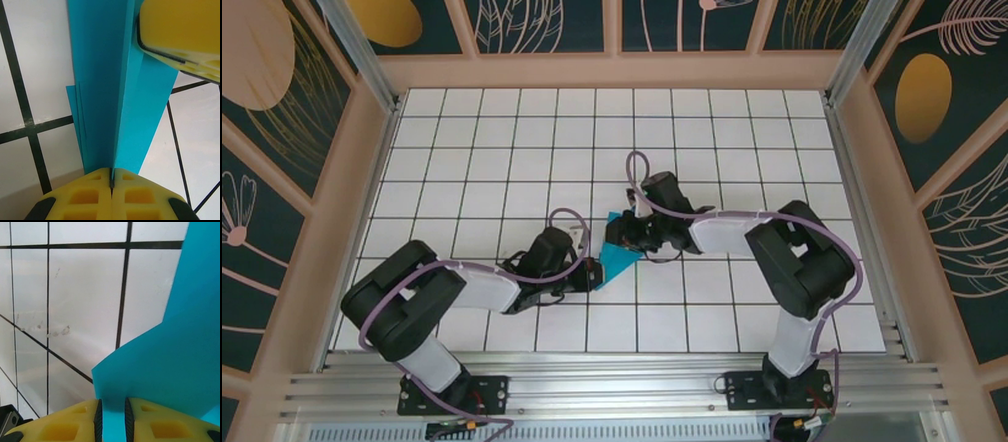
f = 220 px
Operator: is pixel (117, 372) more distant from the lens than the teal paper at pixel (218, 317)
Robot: yes
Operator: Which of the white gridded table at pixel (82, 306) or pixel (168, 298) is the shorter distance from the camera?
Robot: pixel (168, 298)
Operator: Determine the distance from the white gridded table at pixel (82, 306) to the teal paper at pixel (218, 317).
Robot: 4.5 inches
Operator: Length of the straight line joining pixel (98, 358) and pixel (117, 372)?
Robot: 2.7 inches
